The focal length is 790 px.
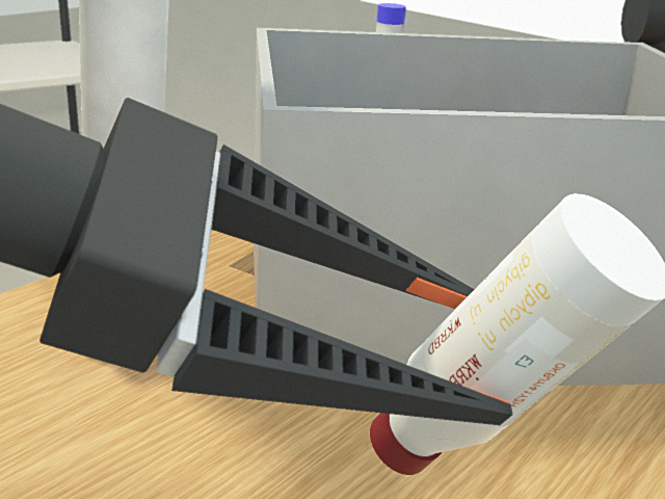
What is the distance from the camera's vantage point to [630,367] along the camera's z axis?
631 millimetres

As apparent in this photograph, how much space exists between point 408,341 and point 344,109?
0.614 feet

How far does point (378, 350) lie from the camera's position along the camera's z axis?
59.9cm

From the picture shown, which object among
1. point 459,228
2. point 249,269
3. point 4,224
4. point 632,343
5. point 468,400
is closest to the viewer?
point 4,224

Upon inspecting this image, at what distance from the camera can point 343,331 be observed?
1.928 ft

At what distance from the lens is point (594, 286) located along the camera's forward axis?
0.818 feet

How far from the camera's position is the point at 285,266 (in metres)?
0.56

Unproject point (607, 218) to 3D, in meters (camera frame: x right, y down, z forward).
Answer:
(0.095, -0.011, 0.274)

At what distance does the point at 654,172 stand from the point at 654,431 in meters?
0.19

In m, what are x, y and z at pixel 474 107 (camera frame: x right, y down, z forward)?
(0.141, -0.141, 0.784)

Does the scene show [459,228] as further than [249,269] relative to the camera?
No

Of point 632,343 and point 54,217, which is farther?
point 632,343

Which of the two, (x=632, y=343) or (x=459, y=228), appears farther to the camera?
(x=632, y=343)

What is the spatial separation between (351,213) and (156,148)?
30.1cm

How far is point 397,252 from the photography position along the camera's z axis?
31.0cm

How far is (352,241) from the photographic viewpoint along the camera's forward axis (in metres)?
0.30

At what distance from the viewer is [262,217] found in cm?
28.4

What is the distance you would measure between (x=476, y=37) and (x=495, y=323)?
53.6 centimetres

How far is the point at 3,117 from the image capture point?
0.745ft

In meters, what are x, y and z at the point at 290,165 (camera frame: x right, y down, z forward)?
(-0.028, -0.055, 0.525)

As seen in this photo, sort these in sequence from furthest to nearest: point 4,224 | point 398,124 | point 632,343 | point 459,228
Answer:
point 632,343, point 459,228, point 398,124, point 4,224

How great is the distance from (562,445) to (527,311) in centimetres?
33.9

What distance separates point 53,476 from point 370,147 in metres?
0.30
